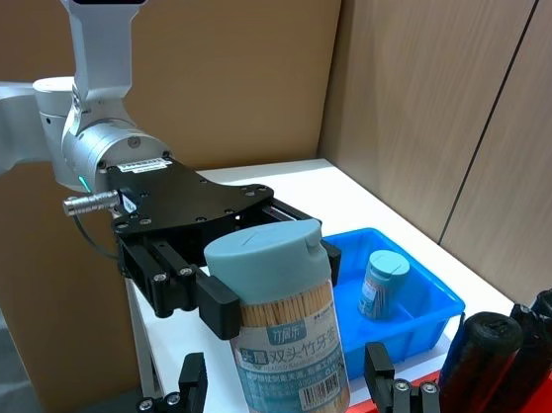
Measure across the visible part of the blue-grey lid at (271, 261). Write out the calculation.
Real span ≈ 4.3 cm
Edges: (216, 276), (323, 249)
Span in pixels = √((323 - 216)² + (276 - 249)²) = 110 px
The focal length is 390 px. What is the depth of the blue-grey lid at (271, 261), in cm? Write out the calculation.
Depth = focal length · real span / span in pixels = 390 · 4.3 / 110 = 15.2 cm
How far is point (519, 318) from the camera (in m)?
0.337
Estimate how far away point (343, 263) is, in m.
0.558
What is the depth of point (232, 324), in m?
0.143
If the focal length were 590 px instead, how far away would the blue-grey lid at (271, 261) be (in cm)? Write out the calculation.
Depth = focal length · real span / span in pixels = 590 · 4.3 / 110 = 23.1 cm
